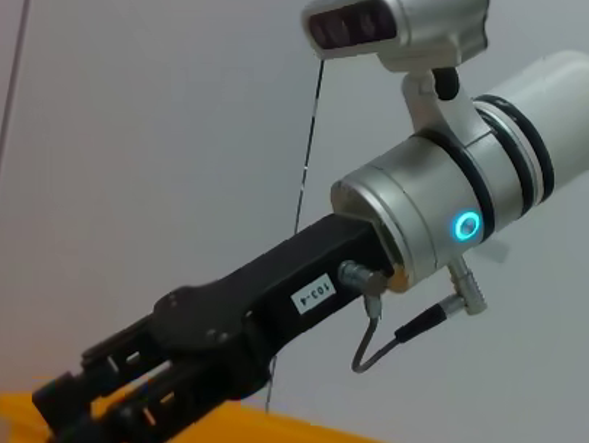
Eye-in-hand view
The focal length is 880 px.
1. Straight-line distance, point (463,385) to point (80,135), in millimetres? Just the number.
441
2. Is it point (80,135) or point (463,385) that's closer to the camera?
point (80,135)
3. Relative to the camera, is point (160,2) farther off than point (315,381)? Return a boolean.
false
4. Checking: how far is point (578,231) from my camera right now, in millimetres? Just the number.
813
5. Can you estimate how far point (578,231) is from point (315,381), in millimetres? Just the number.
294
6. How much distance separates the camera from point (414,408), in millimetres? Just the number.
848
7. Need depth of point (148,109) from the camera. Measure in millimetres. Just the number.
654
8. If you measured straight from point (148,109) to point (160,2) with a ruler, what would you get, in millimetres? Just the number.
78
